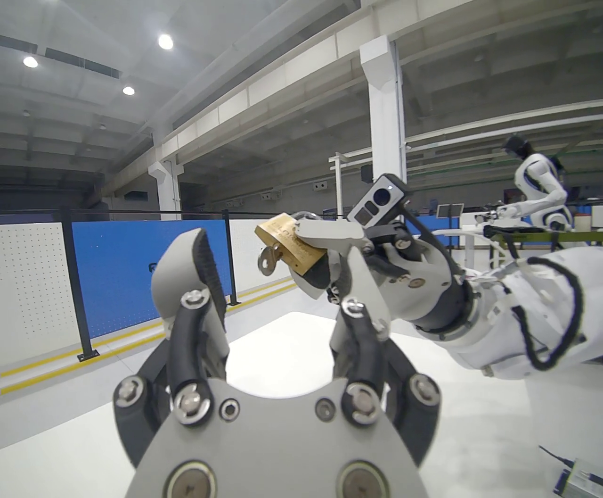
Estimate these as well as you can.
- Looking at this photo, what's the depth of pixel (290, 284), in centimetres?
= 351.0
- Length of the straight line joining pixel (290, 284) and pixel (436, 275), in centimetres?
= 331.3
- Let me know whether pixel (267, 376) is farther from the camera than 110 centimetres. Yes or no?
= no
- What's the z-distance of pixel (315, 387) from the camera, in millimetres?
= 413
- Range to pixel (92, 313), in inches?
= 66.4
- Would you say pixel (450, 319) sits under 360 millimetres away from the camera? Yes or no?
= yes
